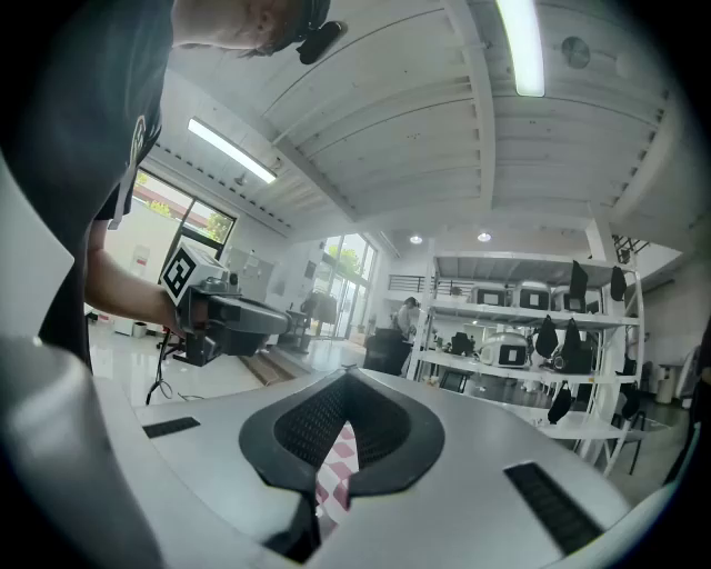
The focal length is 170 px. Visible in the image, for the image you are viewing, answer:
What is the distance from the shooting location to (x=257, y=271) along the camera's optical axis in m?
2.83

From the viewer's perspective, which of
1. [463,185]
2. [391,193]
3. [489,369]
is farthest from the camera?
[391,193]

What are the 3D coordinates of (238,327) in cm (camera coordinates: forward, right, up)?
(18.0, -14.3, -5.2)

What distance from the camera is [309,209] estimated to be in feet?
9.20

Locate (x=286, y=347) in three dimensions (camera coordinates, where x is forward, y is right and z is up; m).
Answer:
(3.335, -1.461, -1.330)

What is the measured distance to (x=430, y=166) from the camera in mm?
1514

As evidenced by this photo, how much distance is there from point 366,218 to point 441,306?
1.91 m

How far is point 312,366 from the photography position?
2.70 metres

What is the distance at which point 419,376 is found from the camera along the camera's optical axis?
154.6cm

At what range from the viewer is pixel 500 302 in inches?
43.03

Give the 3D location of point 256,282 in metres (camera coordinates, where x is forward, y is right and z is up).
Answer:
(2.837, -1.809, 0.046)

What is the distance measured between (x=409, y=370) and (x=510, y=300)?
3.313 feet

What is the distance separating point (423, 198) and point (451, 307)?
160.4 cm

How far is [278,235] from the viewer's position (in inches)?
135.44

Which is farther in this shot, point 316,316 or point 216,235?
point 316,316

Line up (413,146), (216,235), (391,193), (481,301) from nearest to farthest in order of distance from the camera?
(481,301) → (413,146) → (391,193) → (216,235)

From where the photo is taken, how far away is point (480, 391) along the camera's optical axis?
8.015 ft

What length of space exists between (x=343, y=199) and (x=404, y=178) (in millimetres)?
963

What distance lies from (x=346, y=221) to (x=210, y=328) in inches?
112.22

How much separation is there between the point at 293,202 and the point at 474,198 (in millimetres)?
2774

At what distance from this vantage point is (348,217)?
2.53 m

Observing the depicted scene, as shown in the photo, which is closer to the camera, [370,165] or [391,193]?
[370,165]
